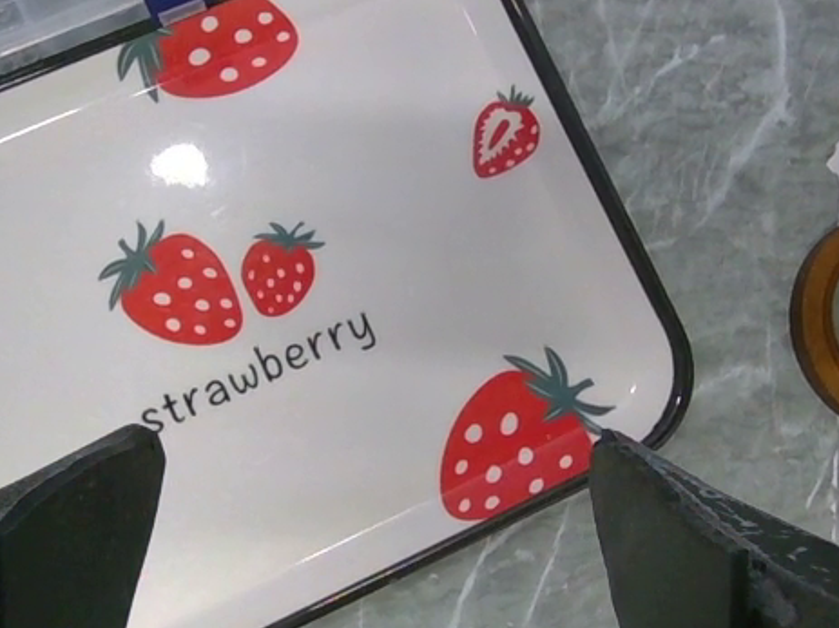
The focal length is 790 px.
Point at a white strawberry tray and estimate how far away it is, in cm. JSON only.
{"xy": [263, 245], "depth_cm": 35.2}
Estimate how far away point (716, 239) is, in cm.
37.1
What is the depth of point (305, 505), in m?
0.340
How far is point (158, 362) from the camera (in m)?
0.342
